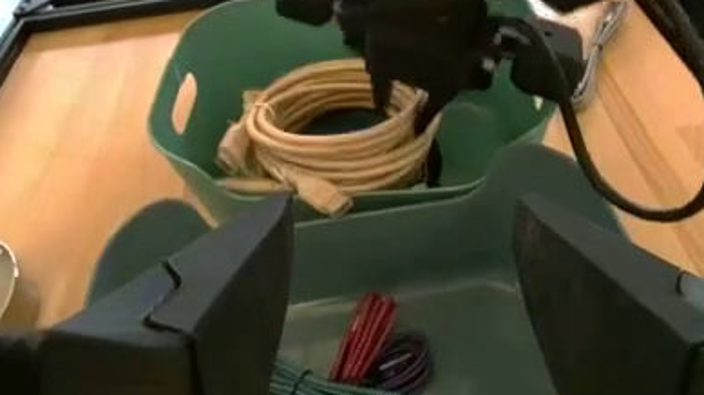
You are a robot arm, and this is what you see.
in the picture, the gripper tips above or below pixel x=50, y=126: Below
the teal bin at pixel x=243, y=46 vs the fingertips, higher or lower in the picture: Higher
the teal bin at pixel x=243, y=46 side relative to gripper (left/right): Left
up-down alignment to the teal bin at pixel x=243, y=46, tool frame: Down 6.3 cm
